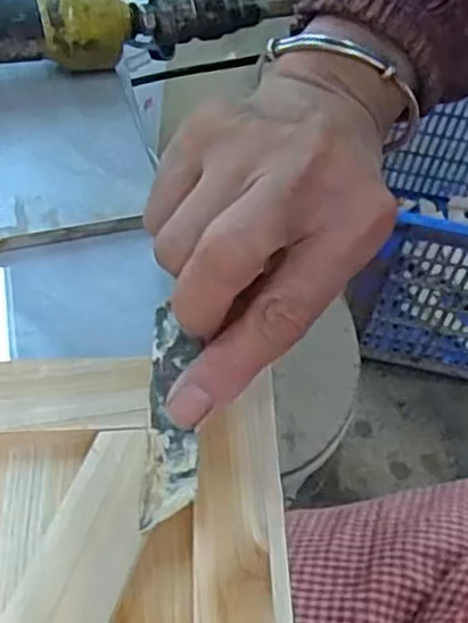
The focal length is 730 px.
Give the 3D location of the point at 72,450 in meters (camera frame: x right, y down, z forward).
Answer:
(-0.053, 0.045, 0.239)

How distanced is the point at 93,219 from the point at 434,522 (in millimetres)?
197

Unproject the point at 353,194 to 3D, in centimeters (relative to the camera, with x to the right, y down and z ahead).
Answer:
(3.6, -3.5, 21.8)

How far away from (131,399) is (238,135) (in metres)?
0.093

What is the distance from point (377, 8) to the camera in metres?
0.259

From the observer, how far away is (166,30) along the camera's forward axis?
35.4cm

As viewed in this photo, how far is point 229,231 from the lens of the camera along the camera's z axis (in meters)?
0.197

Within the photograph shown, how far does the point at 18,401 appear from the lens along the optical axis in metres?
0.237

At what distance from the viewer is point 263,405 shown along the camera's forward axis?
0.810ft

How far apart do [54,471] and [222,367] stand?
0.066 meters

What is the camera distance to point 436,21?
263 millimetres

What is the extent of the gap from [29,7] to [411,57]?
17.7 cm

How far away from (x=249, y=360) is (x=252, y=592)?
0.065m

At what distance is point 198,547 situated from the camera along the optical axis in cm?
21.7

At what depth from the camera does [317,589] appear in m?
0.304

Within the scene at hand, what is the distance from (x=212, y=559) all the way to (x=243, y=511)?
17 millimetres

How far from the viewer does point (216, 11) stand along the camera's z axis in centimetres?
35.9

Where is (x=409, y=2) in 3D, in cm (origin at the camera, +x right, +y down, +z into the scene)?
(6.3, -11.1, 25.9)
